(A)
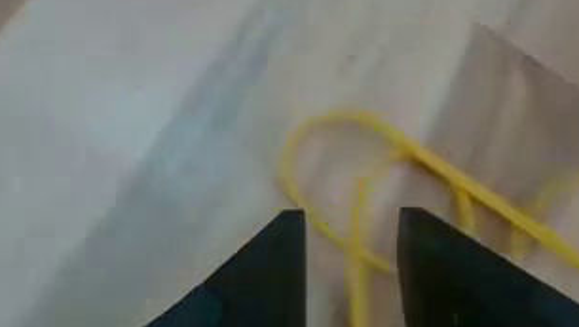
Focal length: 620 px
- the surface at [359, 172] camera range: 141 millimetres
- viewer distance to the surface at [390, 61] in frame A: 145 millimetres
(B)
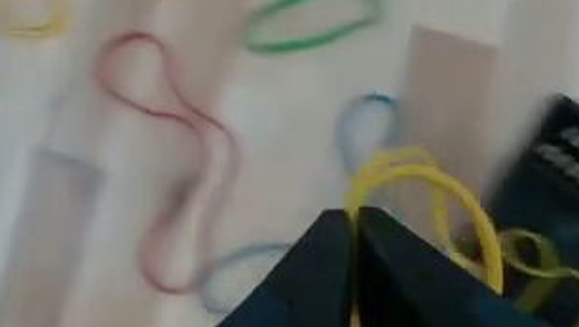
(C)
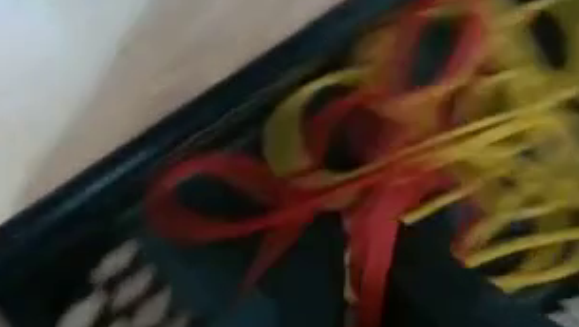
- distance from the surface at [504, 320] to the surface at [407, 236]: 28 millimetres
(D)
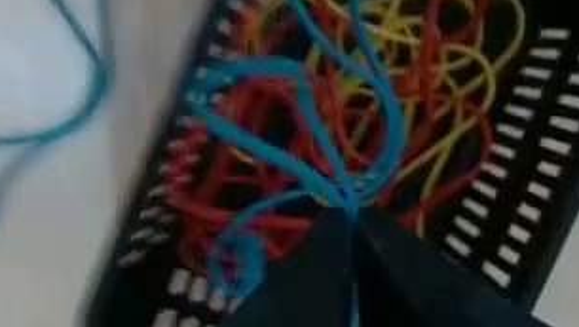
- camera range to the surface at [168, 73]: 205 millimetres
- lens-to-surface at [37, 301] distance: 216 millimetres
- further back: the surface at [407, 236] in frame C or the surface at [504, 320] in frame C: the surface at [407, 236] in frame C
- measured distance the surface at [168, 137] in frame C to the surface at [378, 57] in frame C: 64 millimetres
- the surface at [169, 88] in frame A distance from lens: 140 millimetres
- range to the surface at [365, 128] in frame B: 316 millimetres
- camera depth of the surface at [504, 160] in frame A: 143 millimetres
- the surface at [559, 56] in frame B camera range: 325 millimetres
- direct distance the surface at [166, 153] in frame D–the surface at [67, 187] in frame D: 67 millimetres
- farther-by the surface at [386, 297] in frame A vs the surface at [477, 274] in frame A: 58 millimetres
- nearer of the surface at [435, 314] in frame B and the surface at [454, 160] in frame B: the surface at [435, 314] in frame B
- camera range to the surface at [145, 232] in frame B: 305 millimetres
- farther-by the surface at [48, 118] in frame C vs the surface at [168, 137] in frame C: 43 millimetres
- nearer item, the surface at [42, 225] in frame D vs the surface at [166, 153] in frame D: the surface at [166, 153] in frame D
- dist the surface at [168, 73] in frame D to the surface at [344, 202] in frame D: 73 millimetres
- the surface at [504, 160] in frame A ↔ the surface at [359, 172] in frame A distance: 34 millimetres
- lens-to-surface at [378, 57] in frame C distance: 144 millimetres
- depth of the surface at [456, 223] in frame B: 309 millimetres
